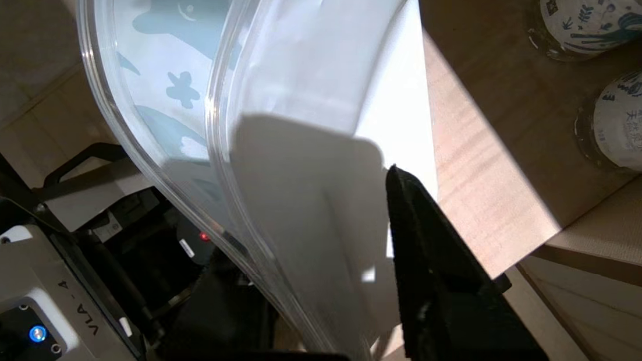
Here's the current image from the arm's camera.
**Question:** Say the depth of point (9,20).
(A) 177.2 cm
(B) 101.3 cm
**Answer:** B

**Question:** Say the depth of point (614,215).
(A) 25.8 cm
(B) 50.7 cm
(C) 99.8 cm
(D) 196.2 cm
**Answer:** A

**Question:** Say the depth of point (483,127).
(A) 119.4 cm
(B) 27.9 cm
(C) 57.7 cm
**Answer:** B

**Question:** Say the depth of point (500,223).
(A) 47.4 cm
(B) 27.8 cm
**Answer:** B

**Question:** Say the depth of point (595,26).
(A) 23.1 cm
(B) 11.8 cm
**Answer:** A

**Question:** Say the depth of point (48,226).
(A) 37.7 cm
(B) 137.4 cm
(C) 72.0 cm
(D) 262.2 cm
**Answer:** A

